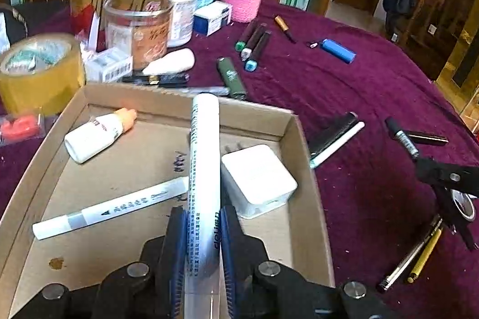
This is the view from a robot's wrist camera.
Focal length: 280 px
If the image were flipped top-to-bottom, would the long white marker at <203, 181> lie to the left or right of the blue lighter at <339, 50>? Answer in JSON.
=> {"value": "left"}
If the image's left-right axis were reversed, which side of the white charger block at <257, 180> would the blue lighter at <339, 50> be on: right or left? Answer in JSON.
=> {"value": "left"}
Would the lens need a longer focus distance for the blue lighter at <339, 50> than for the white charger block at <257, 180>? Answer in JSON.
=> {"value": "yes"}
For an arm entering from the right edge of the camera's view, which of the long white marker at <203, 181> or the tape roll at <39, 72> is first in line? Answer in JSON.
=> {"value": "the long white marker"}
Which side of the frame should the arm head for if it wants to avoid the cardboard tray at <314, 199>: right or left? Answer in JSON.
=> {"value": "left"}
